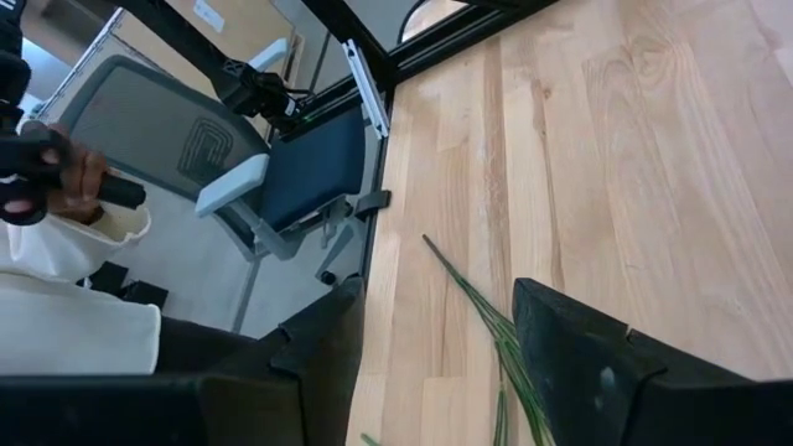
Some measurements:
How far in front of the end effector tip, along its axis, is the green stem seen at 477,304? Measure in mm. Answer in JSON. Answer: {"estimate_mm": 242}
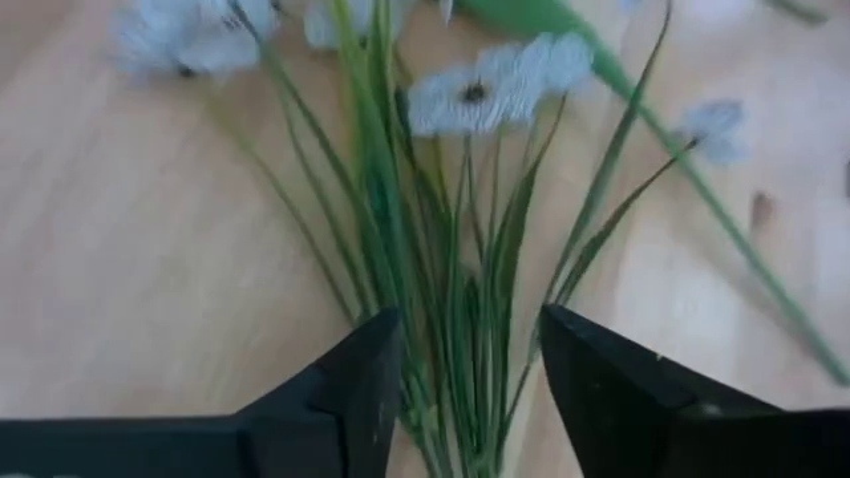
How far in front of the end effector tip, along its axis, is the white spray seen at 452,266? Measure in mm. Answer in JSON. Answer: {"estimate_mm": 50}
